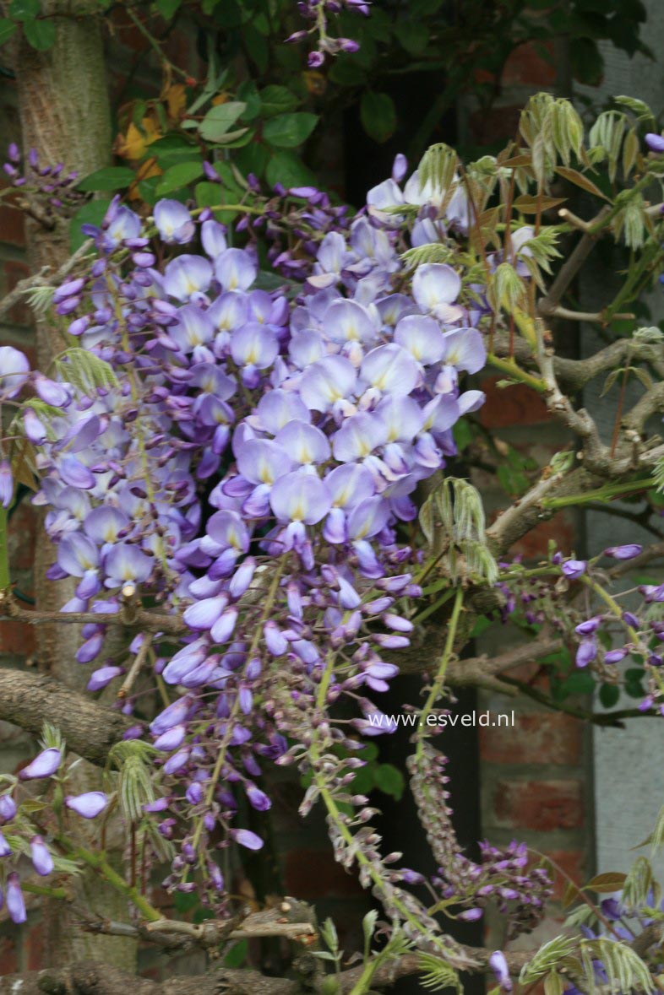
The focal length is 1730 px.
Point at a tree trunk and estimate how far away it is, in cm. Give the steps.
Pixel: (78, 146)
Opposite edges: (57, 0), (78, 954)
Size in the image = sqrt((78 - 57)**2 + (954 - 0)**2) = 954 px
Real size ~ 57.4 cm
Depth = focal length * real size / size in the image = 1730 * 57.4 / 954 = 104.1 cm
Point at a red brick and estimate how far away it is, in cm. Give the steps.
Pixel: (533, 740)
Opposite edges: (480, 744), (580, 737)
Size in the image = sqrt((580 - 480)**2 + (744 - 737)**2) = 100 px
Real size ~ 8.7 cm
Depth = focal length * real size / size in the image = 1730 * 8.7 / 100 = 150.5 cm
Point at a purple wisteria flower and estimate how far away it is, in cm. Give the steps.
Pixel: (269, 467)
Opposite edges: (179, 885), (299, 193)
Size in the image = sqrt((299 - 179)**2 + (885 - 193)**2) = 702 px
Real size ~ 34.9 cm
Depth = focal length * real size / size in the image = 1730 * 34.9 / 702 = 86.0 cm
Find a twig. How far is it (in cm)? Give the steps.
Pixel: (135, 667)
Opposite edges: (121, 698), (151, 634)
Size in the image = sqrt((151 - 121)**2 + (698 - 634)**2) = 71 px
Real size ~ 3.5 cm
Depth = focal length * real size / size in the image = 1730 * 3.5 / 71 = 85.3 cm
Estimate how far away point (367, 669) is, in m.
0.79
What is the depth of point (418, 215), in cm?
91.2
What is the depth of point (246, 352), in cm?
88.9
